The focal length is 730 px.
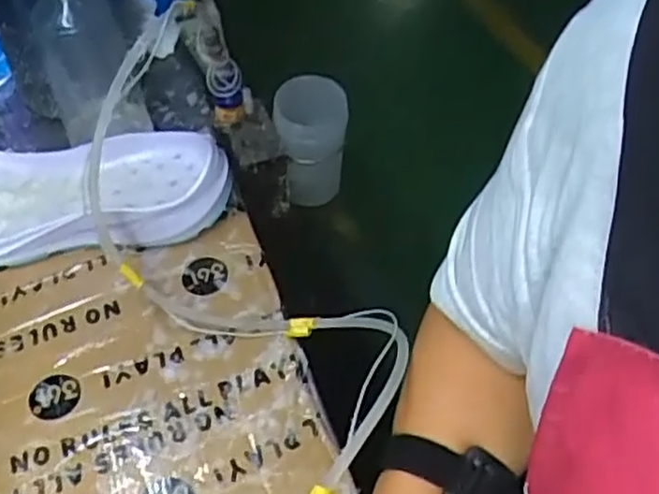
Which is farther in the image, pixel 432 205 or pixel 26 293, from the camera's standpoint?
pixel 432 205

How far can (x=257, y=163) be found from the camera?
0.728 metres

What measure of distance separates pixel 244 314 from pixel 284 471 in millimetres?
119

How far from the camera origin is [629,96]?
237 millimetres

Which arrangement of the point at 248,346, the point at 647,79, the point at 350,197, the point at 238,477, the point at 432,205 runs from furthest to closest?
the point at 432,205, the point at 350,197, the point at 248,346, the point at 238,477, the point at 647,79

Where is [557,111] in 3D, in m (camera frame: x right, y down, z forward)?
(0.082, -0.049, 0.269)

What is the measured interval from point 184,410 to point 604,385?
0.991 feet

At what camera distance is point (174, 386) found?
48.6 centimetres

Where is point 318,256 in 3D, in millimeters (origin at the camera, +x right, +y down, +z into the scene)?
(-19, 17, 1240)

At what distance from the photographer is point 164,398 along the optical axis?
18.98 inches

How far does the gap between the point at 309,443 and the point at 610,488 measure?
23.9 centimetres

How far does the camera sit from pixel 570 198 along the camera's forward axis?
258 mm

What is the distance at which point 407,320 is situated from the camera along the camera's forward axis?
1.485 metres

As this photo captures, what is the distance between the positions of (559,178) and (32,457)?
1.210 feet

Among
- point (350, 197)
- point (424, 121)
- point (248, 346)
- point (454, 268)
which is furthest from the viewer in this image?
point (350, 197)

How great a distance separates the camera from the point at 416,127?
100.8 centimetres

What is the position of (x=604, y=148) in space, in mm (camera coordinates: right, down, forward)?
(89, -32, 243)

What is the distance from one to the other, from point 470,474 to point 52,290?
1.092 feet

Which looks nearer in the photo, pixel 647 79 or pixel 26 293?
pixel 647 79

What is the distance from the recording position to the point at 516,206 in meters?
0.304

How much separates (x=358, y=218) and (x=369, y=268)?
0.182m

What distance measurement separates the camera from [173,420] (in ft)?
1.551

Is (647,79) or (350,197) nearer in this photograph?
(647,79)
